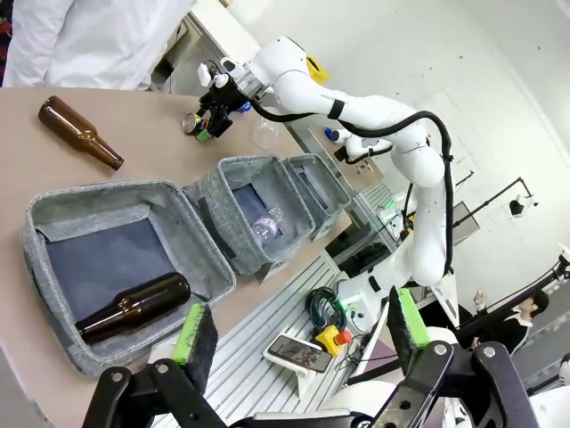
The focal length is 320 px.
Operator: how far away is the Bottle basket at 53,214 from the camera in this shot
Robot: About 0.383 m.
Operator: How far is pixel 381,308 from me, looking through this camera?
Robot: Approximately 1.165 m.
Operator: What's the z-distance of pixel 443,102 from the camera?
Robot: Looks like 2.865 m.
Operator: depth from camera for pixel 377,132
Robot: About 0.683 m.
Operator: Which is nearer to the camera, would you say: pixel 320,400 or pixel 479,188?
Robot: Should be pixel 320,400.
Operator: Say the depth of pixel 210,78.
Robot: Roughly 0.705 m from the viewpoint.
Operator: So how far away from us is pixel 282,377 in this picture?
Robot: It's roughly 0.741 m from the lens.
